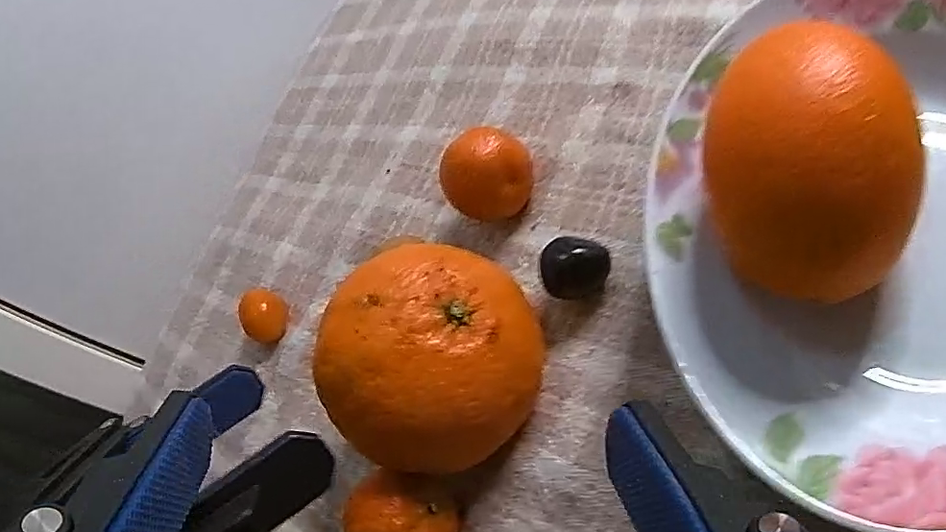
Need to know the nearer one: the dark berry near (x=571, y=266) or the large orange near (x=812, y=135). large orange
Tell me how wide the dark berry near (x=571, y=266) is. Report lengths in centimeters. Number only. 2.3
How far apart, point to point, are the large orange near (x=812, y=135) and the dark berry near (x=571, y=266)? Report lengths in centimeters. Number only. 9.4
